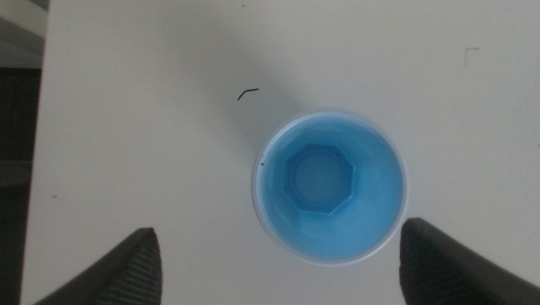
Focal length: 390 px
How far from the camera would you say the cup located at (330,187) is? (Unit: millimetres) Maybe 251 mm.
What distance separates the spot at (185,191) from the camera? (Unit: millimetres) That's 259 mm.
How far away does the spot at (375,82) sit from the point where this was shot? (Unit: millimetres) The depth is 256 mm.
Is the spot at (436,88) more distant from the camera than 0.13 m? Yep
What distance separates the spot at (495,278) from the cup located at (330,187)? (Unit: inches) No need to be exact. They're about 7 in apart.
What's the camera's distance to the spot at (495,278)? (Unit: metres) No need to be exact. It's about 0.08 m away.
